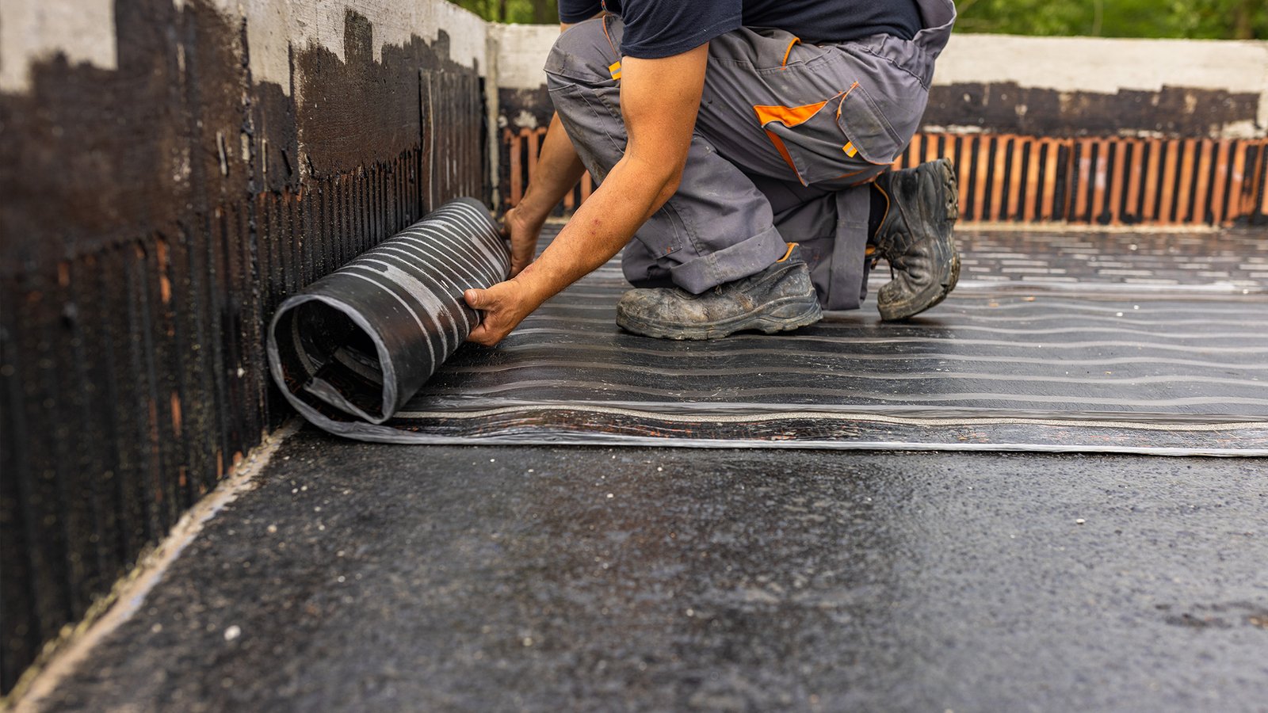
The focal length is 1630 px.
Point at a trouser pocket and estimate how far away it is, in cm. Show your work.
Location: (832, 136)
Opposite edges: (766, 132), (903, 141)
Size in pixels = √((903 − 766)² + (141 − 132)²) = 137 px
Actual size ≈ 20.4 cm
Depth = focal length × actual size ÷ size in pixels = 1630 × 20.4 ÷ 137 = 242.7 cm
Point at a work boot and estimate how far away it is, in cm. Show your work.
Location: (726, 305)
Opposite edges: (616, 320), (815, 295)
Size in pixels = √((815 − 616)² + (320 − 295)²) = 201 px
Actual size ≈ 30.0 cm
Depth = focal length × actual size ÷ size in pixels = 1630 × 30.0 ÷ 201 = 243.3 cm
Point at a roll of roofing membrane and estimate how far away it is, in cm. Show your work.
Location: (384, 320)
Opposite edges: (293, 404), (494, 223)
Size in pixels = √((494 − 293)² + (404 − 223)²) = 270 px
Actual size ≈ 33.7 cm
Depth = focal length × actual size ÷ size in pixels = 1630 × 33.7 ÷ 270 = 203.4 cm
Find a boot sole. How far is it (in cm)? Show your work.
Location: (733, 325)
Opposite edges: (621, 327), (822, 314)
Size in pixels = √((822 − 621)² + (327 − 314)²) = 201 px
Actual size ≈ 30.2 cm
Depth = focal length × actual size ÷ size in pixels = 1630 × 30.2 ÷ 201 = 244.9 cm
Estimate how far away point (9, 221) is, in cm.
143.0
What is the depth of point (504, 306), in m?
2.167
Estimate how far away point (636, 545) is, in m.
1.706
